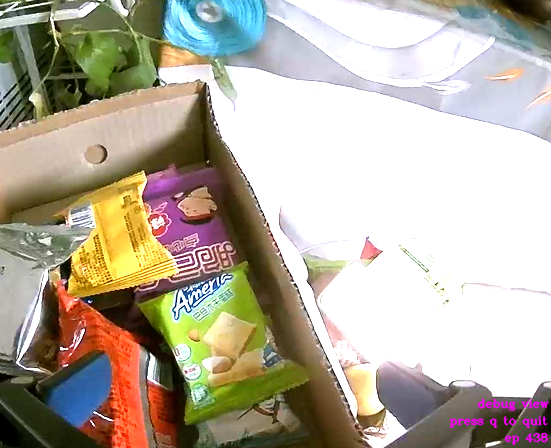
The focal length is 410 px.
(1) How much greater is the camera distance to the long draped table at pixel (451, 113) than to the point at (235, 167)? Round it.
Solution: Approx. 0.14 meters.
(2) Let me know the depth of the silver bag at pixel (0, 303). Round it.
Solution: Approx. 0.16 meters.
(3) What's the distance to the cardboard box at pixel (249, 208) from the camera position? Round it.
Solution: Approx. 0.26 meters.
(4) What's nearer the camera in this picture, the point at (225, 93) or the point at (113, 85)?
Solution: The point at (113, 85).
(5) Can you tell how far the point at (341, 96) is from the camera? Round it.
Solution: Approx. 0.43 meters.
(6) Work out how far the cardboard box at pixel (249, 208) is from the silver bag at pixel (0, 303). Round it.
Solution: Approx. 0.15 meters.
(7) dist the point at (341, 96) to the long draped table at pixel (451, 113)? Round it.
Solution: Approx. 0.12 meters.
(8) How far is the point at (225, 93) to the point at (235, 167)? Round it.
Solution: Approx. 0.20 meters.
